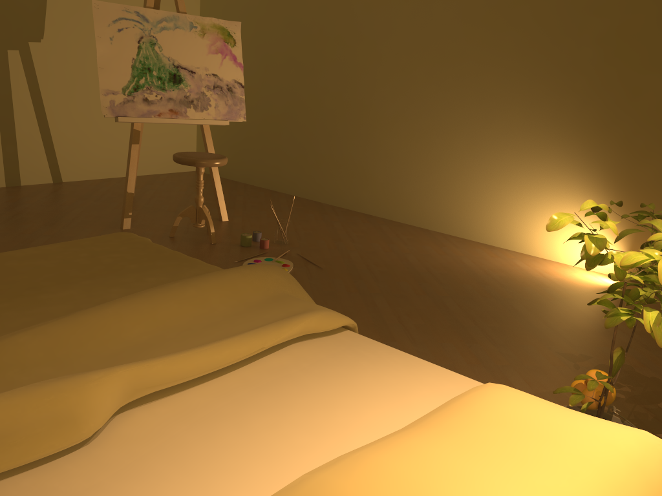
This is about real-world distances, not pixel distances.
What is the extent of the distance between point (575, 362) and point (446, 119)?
7.92 feet

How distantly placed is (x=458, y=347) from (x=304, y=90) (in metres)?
3.33

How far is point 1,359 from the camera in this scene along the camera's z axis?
1229 mm

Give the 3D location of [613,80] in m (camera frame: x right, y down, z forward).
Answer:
(1.82, -1.08, 3.68)

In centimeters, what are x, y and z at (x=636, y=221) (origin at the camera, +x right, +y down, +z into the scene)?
(199, -17, 374)

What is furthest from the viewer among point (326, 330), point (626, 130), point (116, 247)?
point (626, 130)

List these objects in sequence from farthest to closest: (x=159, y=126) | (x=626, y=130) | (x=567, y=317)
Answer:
(x=159, y=126) → (x=626, y=130) → (x=567, y=317)

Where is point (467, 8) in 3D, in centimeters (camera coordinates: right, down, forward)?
(99, -175, 418)

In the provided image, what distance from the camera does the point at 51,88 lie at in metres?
4.84

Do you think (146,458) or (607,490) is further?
(146,458)

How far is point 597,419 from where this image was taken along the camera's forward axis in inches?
41.7

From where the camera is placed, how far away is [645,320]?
1.18 meters

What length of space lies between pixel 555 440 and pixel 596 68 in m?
3.44

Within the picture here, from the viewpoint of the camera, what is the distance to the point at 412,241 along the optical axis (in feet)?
14.0

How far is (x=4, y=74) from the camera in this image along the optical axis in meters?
4.53

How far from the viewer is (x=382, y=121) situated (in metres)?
4.77

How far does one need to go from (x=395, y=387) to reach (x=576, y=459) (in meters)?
0.57

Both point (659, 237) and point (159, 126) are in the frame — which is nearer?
point (659, 237)

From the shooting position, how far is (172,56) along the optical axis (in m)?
3.92

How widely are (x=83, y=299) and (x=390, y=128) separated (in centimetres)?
350

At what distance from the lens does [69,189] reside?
4866 millimetres

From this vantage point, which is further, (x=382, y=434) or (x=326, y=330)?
(x=326, y=330)

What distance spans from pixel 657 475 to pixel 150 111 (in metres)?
3.63
